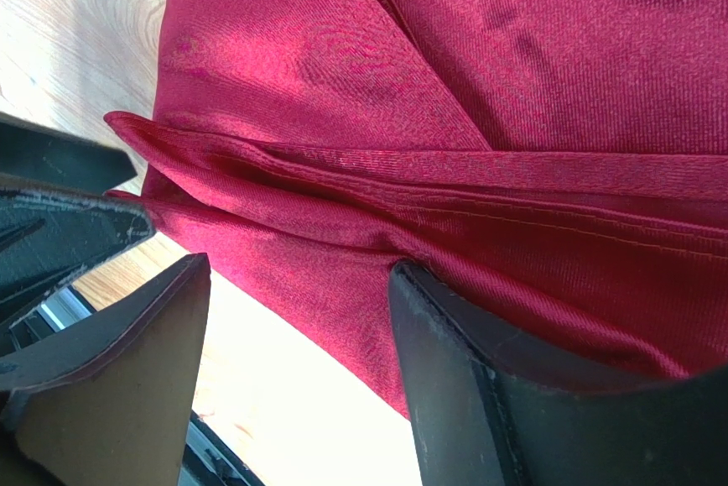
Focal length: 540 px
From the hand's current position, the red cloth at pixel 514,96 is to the right.
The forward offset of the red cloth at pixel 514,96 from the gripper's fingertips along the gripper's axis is 16mm.
